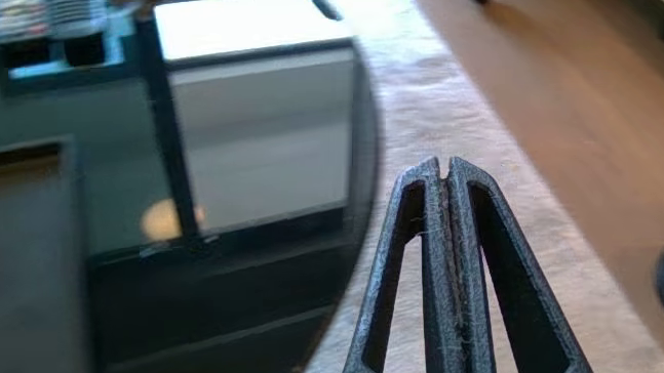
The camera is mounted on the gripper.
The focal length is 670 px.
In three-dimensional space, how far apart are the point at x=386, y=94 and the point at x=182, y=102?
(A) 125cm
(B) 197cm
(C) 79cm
(C) 79cm
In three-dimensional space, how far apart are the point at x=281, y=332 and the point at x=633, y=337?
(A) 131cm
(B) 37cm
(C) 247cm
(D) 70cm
(D) 70cm
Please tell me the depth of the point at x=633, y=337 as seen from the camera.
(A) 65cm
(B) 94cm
(B) 94cm
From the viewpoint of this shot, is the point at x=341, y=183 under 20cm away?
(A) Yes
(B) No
(B) No
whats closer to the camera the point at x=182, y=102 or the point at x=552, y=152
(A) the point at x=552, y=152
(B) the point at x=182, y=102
(B) the point at x=182, y=102
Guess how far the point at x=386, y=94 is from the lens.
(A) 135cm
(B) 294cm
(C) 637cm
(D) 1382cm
(A) 135cm
